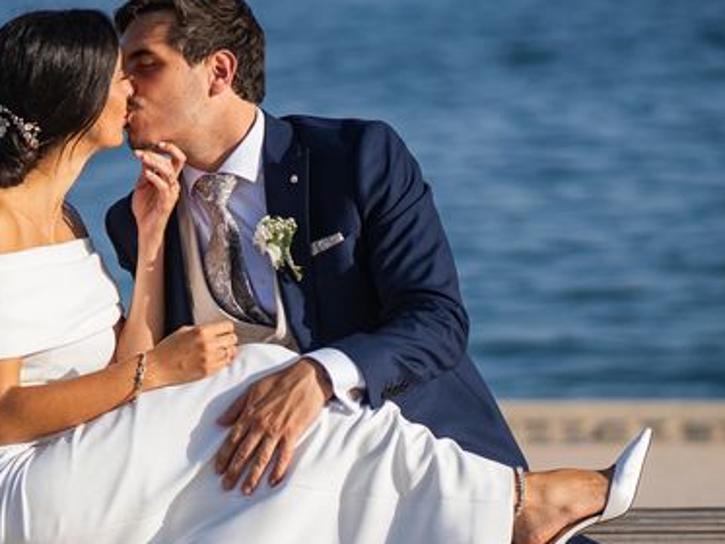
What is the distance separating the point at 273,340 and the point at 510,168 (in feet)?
38.5

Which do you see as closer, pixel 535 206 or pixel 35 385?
pixel 35 385

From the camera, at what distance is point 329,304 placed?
3.98 meters

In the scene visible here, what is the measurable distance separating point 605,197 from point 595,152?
71.8 inches

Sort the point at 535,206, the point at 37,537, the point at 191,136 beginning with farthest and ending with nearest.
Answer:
the point at 535,206
the point at 191,136
the point at 37,537

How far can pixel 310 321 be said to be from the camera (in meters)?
4.00

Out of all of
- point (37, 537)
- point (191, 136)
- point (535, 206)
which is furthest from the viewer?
point (535, 206)

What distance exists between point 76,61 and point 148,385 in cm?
57

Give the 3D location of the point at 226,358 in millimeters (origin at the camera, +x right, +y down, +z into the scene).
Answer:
(-227, 145, 3613)

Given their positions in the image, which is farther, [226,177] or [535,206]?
[535,206]

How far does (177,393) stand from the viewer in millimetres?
3572

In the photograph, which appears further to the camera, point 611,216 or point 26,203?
point 611,216

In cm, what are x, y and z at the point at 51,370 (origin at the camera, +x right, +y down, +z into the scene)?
(-53, 17, 366)

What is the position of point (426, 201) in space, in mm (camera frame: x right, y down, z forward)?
(118, -130, 3983)

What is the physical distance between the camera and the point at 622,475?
366 cm

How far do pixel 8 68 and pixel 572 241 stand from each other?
33.0 feet

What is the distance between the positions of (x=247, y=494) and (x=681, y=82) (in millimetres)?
17361

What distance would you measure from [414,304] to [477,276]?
28.5ft

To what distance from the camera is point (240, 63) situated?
4.10 meters

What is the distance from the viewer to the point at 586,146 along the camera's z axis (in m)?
16.8

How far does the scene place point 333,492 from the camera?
3493 millimetres

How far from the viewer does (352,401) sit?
11.8ft

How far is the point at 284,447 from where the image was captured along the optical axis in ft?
11.4
